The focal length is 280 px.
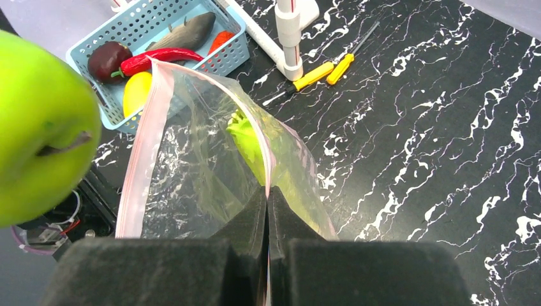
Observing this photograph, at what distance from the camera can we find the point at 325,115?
0.494 metres

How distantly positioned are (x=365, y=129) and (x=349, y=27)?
0.697 feet

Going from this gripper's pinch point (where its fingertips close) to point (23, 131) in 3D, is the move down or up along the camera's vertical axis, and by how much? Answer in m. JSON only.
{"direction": "up", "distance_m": 0.026}

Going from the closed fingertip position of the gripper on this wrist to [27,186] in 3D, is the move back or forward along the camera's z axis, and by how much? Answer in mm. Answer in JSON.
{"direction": "back", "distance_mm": 46}

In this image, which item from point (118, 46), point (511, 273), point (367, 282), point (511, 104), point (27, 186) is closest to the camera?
point (367, 282)

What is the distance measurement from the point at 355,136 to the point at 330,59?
0.160m

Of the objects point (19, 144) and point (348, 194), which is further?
point (348, 194)

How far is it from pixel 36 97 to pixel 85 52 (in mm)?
557

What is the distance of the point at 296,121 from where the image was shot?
500mm

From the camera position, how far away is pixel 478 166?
17.05 inches

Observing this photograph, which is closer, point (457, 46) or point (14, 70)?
point (14, 70)

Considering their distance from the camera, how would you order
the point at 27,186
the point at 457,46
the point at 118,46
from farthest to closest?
the point at 118,46 → the point at 457,46 → the point at 27,186

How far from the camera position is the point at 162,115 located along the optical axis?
0.184m

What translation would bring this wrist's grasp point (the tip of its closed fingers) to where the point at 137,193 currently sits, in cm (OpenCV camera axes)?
(-8.6, 0.6, 3.2)

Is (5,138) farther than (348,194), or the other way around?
(348,194)

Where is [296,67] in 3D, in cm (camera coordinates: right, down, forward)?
(4.3, -15.2, 47.3)

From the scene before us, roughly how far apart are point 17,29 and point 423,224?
2.737 feet

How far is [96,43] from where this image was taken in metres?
0.531

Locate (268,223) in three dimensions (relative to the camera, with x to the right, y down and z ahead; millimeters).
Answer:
(-1, 24, 97)

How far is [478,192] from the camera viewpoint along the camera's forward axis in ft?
1.389

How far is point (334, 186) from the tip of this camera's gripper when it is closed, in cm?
32.9

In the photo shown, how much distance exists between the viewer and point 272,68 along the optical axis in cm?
53.6

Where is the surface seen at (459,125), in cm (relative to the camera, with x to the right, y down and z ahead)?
(31.3, -5.0, 45.4)

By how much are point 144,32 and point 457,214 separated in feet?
2.199

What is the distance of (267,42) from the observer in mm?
521

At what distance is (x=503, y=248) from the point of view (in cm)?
39.9

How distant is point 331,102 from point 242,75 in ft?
0.596
